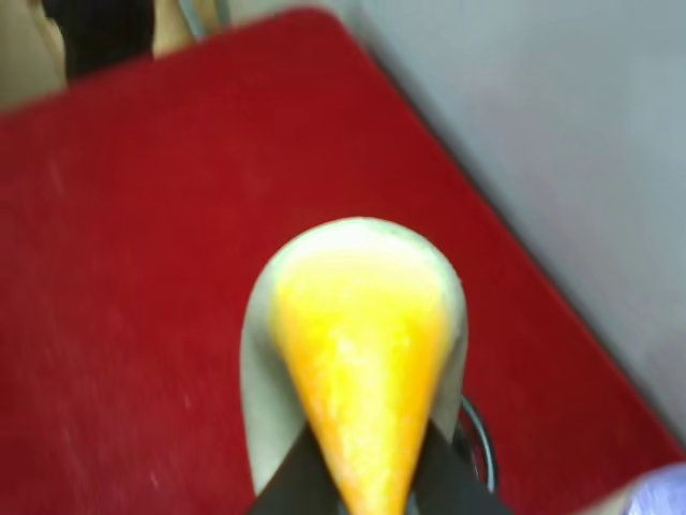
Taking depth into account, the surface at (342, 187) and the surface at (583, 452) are 0.21 m apart.
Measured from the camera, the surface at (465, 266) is 0.40 m away.
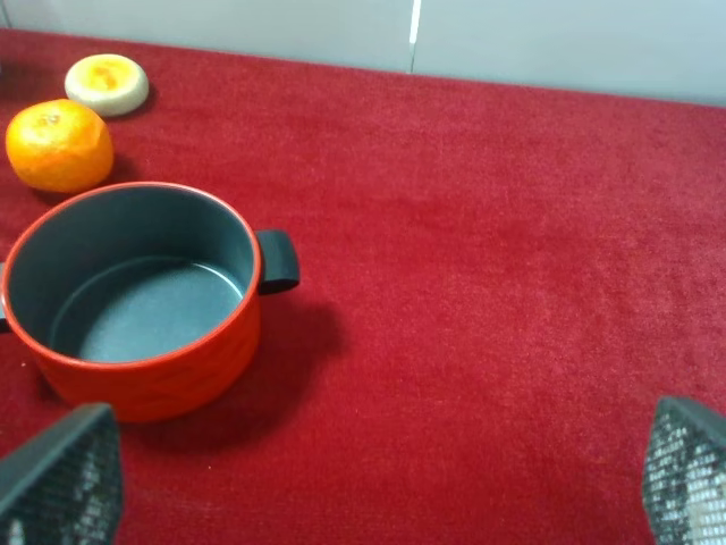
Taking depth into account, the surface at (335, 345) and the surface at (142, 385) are 0.13 m apart.
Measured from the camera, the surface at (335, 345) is 0.46 m away.
